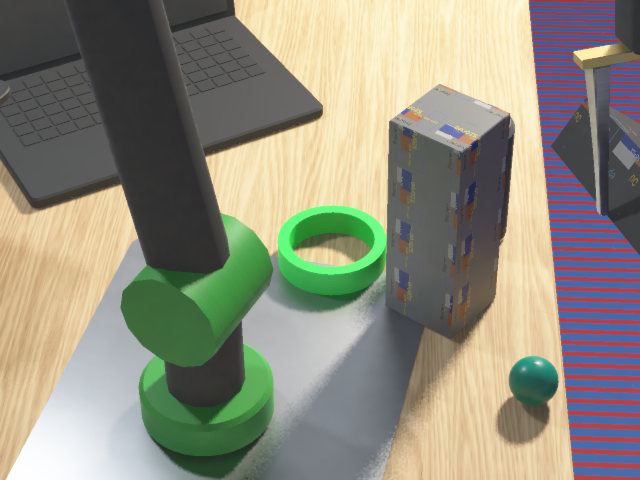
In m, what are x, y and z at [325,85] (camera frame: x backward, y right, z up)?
(-1.567, 0.006, 0.161)

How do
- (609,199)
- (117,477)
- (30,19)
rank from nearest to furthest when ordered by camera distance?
(609,199), (117,477), (30,19)

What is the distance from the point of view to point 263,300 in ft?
4.290

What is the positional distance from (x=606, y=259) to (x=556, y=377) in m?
1.649

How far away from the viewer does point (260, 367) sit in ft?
3.915

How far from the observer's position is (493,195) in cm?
121.8

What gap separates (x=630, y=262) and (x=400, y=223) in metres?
1.645

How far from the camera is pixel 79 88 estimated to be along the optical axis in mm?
1545

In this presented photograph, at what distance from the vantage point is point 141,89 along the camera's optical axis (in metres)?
0.996

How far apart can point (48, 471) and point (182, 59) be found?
0.567 m

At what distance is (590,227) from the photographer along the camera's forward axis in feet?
9.432

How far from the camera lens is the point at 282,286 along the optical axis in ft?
4.336

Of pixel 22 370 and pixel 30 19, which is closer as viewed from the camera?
pixel 22 370

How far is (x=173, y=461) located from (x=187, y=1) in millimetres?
624

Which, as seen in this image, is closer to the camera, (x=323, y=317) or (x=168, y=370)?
(x=168, y=370)

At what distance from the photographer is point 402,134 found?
46.23 inches

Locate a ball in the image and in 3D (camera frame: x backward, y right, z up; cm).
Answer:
(533, 380), at (-118.1, 16.7, -11.0)

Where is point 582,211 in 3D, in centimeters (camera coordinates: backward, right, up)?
(-291.3, 50.8, 5.5)
